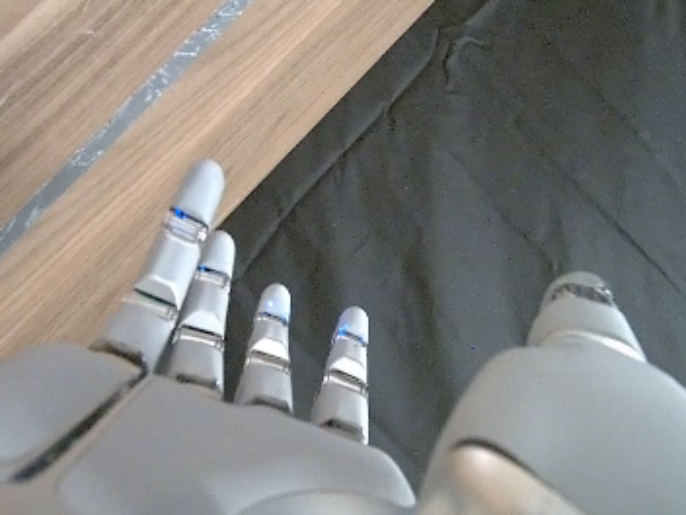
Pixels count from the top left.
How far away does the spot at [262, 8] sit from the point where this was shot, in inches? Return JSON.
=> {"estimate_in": 12.5}
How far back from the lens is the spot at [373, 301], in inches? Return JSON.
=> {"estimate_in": 20.7}
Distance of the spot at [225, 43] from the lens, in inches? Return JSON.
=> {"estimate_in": 12.2}
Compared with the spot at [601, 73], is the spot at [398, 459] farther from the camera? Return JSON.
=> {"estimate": false}
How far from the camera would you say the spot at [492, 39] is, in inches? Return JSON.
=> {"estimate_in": 23.8}
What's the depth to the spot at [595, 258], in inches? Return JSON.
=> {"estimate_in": 21.9}
